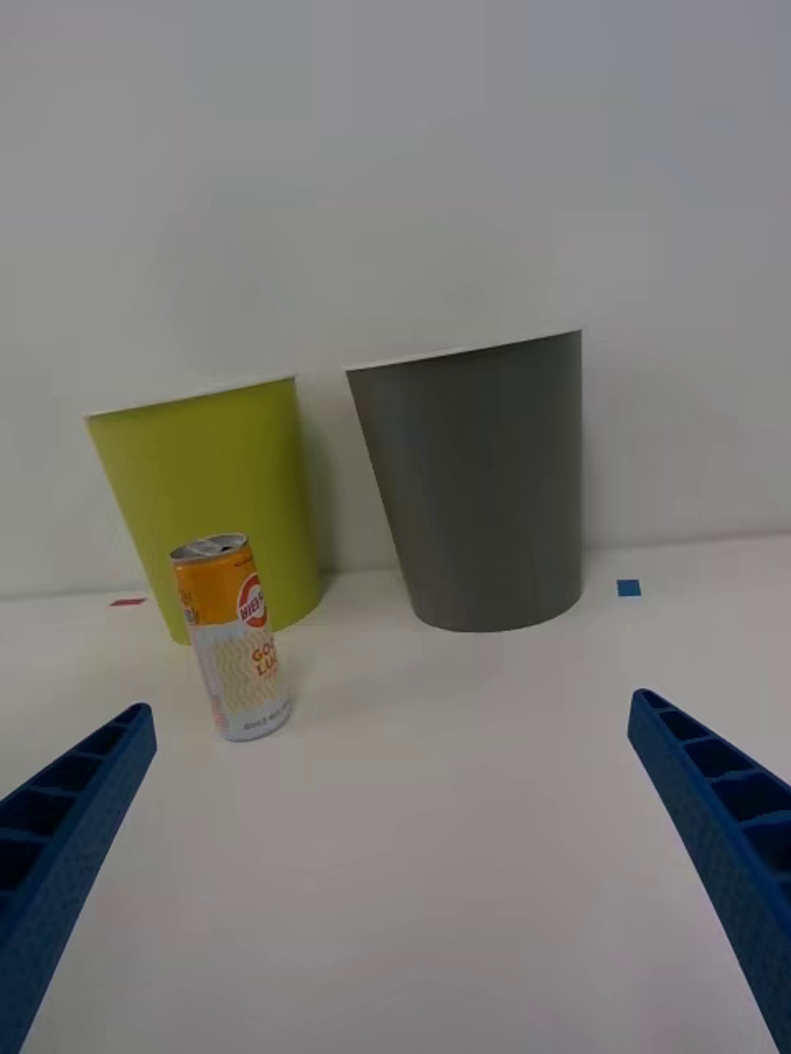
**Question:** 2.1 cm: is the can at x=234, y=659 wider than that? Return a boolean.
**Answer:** True

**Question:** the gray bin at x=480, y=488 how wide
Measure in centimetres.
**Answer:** I'd estimate 17 cm.

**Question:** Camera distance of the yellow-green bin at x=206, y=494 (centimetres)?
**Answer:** 55 cm, roughly.

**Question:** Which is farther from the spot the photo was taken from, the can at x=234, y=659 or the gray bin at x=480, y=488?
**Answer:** Probably the gray bin.

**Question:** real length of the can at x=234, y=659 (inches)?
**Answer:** Estimated 6 in.

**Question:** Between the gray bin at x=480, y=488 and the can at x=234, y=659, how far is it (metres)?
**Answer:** My estimate is 0.22 m.

